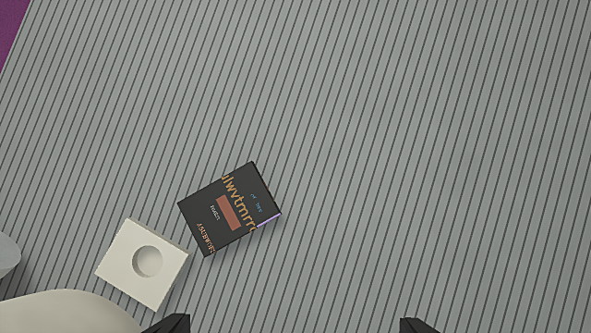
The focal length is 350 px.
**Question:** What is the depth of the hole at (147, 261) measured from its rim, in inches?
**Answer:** About 0.3 inches

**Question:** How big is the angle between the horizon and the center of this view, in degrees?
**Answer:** About 83 deg

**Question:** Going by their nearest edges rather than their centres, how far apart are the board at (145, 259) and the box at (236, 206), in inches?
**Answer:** About 0.4 inches

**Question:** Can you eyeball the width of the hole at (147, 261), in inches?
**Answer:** About 1.1 inches

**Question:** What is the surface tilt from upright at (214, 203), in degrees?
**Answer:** About 90 deg

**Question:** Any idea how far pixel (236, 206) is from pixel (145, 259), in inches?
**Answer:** About 3.7 inches

